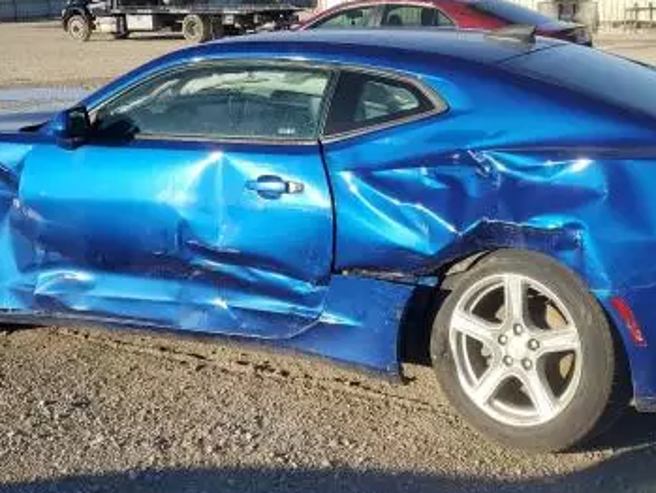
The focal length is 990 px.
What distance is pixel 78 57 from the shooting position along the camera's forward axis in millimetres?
25182

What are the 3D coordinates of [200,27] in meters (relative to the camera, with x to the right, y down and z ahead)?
(-3.81, -6.58, 30.07)

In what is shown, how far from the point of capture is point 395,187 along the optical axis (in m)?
3.54

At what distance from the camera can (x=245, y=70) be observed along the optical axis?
4.08 metres

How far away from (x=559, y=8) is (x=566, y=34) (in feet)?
69.8

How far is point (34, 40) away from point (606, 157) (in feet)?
111

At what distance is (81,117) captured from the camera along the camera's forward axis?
14.1 ft

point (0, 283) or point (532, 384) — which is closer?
point (532, 384)

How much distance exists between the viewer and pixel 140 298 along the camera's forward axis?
13.7 ft

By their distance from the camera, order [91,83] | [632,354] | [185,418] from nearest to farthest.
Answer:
[632,354], [185,418], [91,83]

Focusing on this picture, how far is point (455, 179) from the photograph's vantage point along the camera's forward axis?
11.3ft

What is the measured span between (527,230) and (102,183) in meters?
1.85

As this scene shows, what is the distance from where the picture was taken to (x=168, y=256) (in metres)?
4.06

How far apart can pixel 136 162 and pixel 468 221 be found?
148 cm

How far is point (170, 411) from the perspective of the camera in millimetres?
3997

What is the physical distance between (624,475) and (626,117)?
1.23 m

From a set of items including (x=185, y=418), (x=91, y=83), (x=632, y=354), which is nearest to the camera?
(x=632, y=354)

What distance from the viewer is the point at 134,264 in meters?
4.16

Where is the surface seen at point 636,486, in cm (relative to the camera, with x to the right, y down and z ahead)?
(102, 80, 321)

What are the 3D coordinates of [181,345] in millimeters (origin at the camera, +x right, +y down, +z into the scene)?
(-686, 465, 4714)

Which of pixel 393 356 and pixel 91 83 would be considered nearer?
pixel 393 356

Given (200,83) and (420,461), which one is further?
(200,83)

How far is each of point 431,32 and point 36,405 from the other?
2.31m
